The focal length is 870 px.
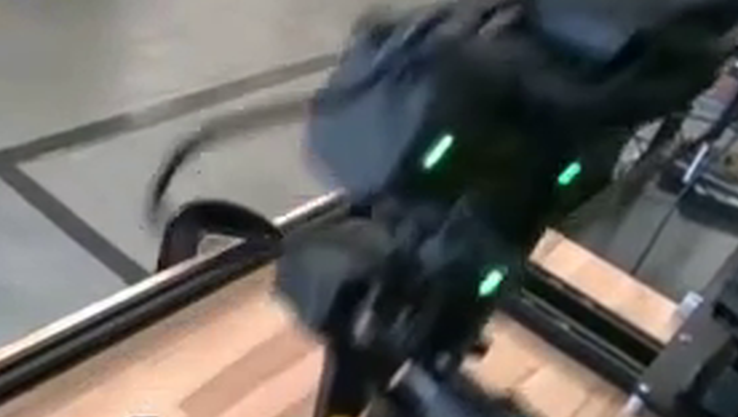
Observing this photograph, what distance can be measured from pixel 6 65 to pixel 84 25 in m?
0.453

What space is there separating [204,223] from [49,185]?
5.328 ft

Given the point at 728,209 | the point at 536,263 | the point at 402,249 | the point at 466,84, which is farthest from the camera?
the point at 728,209

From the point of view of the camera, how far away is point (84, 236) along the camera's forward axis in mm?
2070

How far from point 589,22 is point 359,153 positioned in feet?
0.352

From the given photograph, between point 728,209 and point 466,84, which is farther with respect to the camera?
point 728,209

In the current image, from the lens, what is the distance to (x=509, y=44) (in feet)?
1.221

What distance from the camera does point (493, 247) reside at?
39.5 centimetres

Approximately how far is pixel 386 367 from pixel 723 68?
0.187 meters

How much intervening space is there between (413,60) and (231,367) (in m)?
0.363

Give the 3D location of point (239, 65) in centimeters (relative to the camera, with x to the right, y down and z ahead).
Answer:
(-47.0, -50.6, 314.7)

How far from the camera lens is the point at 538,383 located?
73.9cm

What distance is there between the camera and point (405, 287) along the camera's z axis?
15.14 inches

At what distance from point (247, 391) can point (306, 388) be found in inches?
1.85

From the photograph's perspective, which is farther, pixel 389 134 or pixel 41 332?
pixel 41 332

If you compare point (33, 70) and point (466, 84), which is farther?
point (33, 70)

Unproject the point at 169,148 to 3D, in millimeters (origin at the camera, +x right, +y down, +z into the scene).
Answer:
(-589, -177, 2542)

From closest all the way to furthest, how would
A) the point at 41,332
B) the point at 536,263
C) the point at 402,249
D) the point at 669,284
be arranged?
the point at 402,249, the point at 41,332, the point at 536,263, the point at 669,284

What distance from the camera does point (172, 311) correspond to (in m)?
0.670

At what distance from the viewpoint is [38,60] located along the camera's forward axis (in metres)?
2.745

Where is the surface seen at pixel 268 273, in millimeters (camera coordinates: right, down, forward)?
(-88, 57, 752)

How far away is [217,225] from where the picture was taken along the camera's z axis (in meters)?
0.743

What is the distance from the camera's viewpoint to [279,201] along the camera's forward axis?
8.227ft
